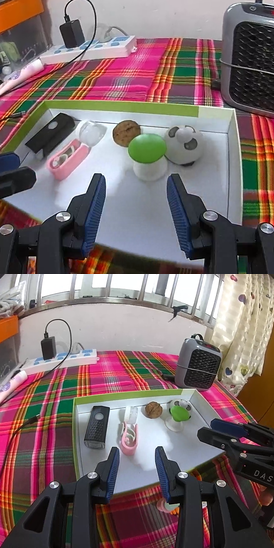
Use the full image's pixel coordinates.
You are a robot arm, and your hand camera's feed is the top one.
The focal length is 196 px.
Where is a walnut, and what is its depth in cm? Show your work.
Location: (125, 133)
Edges: (115, 142), (136, 122)
Size in the image = sqrt((136 - 115)^2 + (142 - 122)^2) = 29 px
Real size ≈ 3.0 cm
Distance = focal length * real size / size in the image = 196 * 3.0 / 29 = 20.3 cm
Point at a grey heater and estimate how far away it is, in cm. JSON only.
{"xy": [267, 60], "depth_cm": 16.0}
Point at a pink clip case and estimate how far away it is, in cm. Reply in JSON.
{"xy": [68, 156], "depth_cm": 19.8}
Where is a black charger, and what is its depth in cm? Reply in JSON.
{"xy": [72, 34], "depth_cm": 41.0}
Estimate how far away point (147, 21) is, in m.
0.488
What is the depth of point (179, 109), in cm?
19.7
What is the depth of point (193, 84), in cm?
28.0
